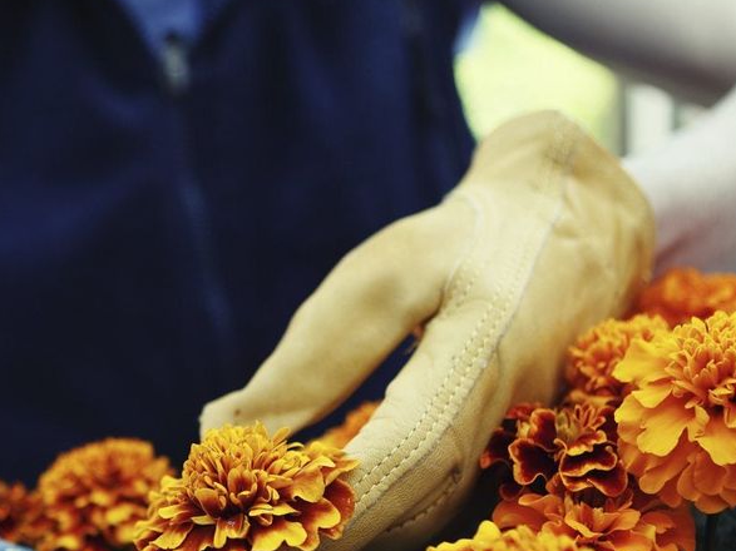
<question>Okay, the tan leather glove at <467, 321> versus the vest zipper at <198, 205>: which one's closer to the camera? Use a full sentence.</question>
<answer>Between the vest zipper at <198, 205> and the tan leather glove at <467, 321>, the nearer to the camera turns out to be the tan leather glove.</answer>
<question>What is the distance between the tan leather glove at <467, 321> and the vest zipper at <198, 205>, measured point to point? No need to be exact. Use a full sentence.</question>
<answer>The tan leather glove at <467, 321> and the vest zipper at <198, 205> sit about 0.25 meters from each other.</answer>
